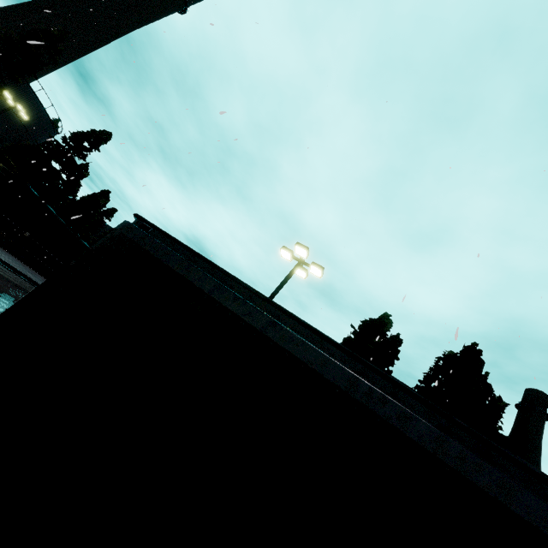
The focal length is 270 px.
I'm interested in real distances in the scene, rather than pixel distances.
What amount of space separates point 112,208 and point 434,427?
79209mm

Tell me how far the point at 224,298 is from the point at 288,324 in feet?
1.43

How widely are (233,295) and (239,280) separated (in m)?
0.12

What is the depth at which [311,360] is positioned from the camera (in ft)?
4.93

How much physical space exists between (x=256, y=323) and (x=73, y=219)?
6307 centimetres

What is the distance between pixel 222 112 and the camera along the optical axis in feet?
9.11

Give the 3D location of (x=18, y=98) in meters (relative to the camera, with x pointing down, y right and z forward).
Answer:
(-19.89, -29.03, 31.12)

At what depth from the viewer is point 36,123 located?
34.2 m

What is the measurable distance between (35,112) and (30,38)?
8.14 m

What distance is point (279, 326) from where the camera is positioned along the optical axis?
1.62 meters

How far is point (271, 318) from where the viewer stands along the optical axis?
1.66 metres

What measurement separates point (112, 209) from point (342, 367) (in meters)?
78.7

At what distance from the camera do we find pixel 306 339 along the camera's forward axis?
162cm

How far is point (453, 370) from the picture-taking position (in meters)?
15.6

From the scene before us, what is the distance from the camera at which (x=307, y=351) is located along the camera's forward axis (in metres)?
1.53

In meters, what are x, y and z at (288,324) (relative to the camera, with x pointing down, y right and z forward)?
(0.31, 0.09, 1.68)

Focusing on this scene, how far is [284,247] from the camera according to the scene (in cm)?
1379

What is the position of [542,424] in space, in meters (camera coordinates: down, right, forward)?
(18.53, 33.10, 33.78)
